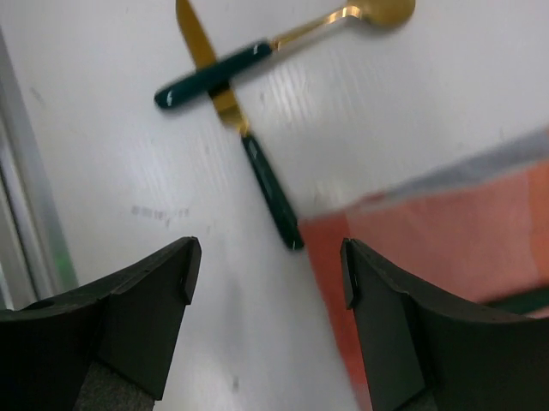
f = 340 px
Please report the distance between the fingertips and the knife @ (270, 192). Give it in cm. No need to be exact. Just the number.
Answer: 7
